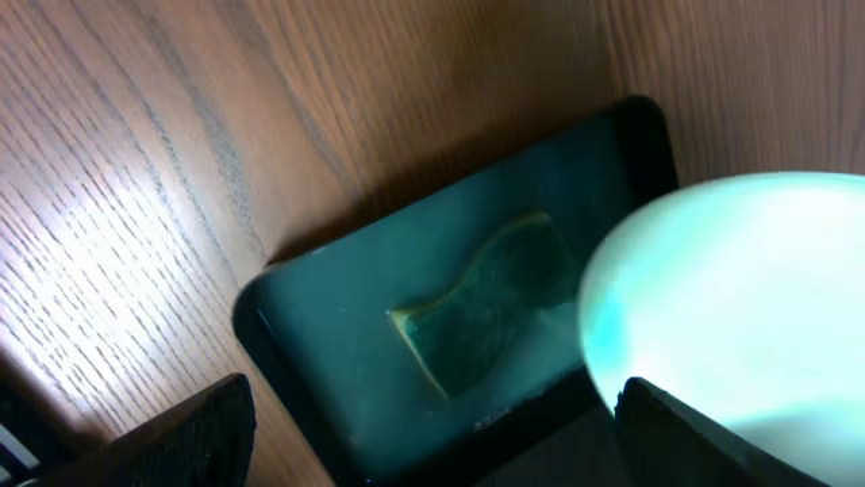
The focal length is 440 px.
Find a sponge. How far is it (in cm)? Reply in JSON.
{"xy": [472, 310], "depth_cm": 29.6}
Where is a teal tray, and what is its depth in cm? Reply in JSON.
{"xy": [338, 365], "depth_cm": 27.6}
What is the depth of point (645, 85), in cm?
30.0
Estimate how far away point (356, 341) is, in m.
0.276
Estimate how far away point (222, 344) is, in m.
0.253
